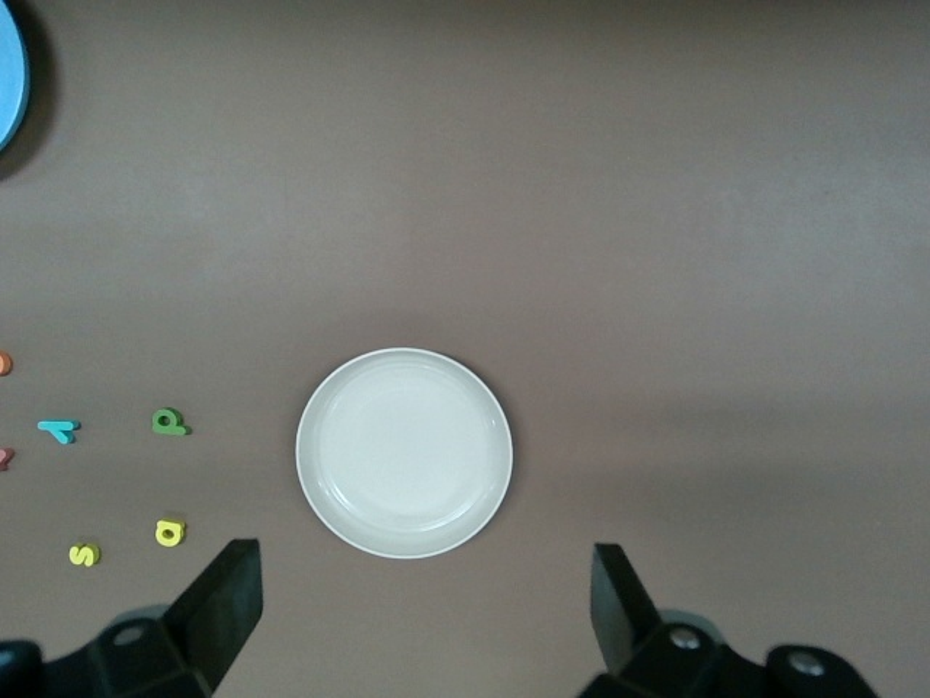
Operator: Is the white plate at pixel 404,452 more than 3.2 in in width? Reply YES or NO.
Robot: YES.
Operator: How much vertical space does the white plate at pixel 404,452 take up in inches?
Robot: 0.7 in.
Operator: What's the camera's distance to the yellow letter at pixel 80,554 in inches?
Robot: 21.7 in.
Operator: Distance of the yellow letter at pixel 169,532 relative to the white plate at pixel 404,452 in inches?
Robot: 9.9 in.
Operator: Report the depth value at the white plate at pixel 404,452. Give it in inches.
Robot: 21.0 in.
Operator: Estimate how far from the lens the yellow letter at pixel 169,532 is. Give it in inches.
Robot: 21.8 in.
